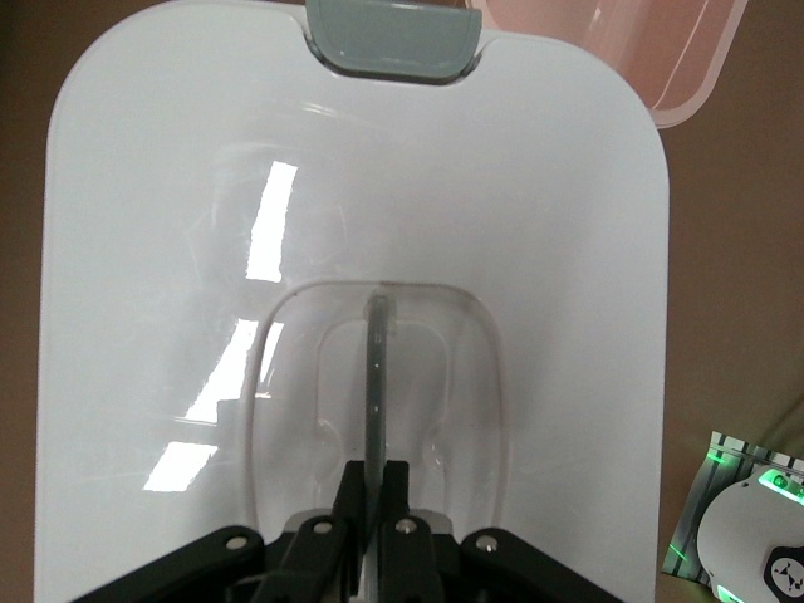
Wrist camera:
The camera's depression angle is 78°.
